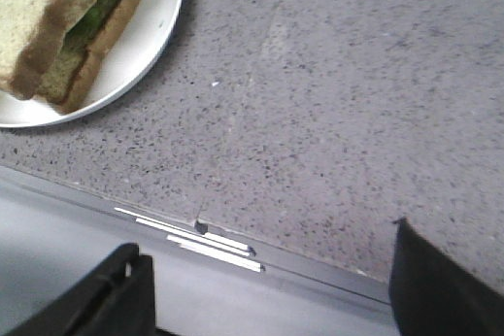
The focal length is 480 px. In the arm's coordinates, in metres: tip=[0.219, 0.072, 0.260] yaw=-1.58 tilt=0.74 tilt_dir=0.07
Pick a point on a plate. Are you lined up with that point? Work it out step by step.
Plate: at (147, 27)
Where the gripper would land if lowered vertically: (303, 327)
Offset right in the image ≈ -0.086 m
Offset up in the image ≈ 0.170 m
Image right, in the arm's axes = (cos(yaw), sin(yaw)) = (cos(-1.58), sin(-1.58)) = (-0.009, -1.000)
Image up, in the arm's axes = (-sin(yaw), cos(yaw)) = (1.000, -0.009)
Move = offset right × image right + offset up × image up = -0.086 × (-0.009, -1.000) + 0.170 × (1.000, -0.009) = (0.171, 0.084) m
Target = tip + move = (0.219, 0.072) + (0.171, 0.084) = (0.390, 0.156) m
Length of the move = √(0.171² + 0.084²) = 0.191 m
Lined up (within 0.02 m)? 0.191 ≥ 0.02, so no
